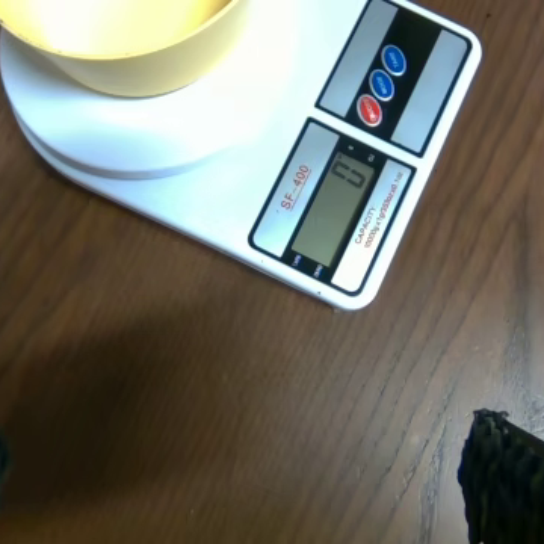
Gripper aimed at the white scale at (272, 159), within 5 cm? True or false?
True
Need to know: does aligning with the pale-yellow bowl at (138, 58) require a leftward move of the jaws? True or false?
True
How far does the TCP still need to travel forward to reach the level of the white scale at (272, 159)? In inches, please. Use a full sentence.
In the pointing direction, the distance still to close between the jaws and the white scale at (272, 159) is 6.1 in.
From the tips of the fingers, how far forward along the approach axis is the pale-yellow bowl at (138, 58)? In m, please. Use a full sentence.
Depth-wise, along the approach, the pale-yellow bowl at (138, 58) lies in front of the fingers by 0.119 m.
